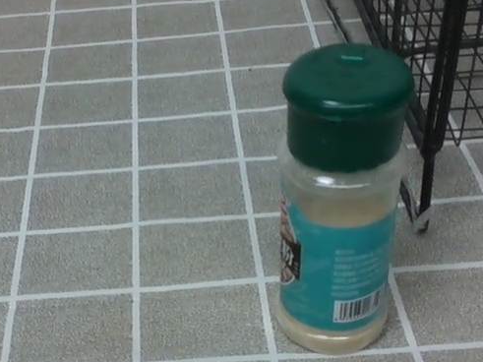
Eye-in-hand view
the shaker jar grasp width	3.5 cm
est. length of the shaker jar	10.6 cm
the shaker jar distance from lens	26.9 cm
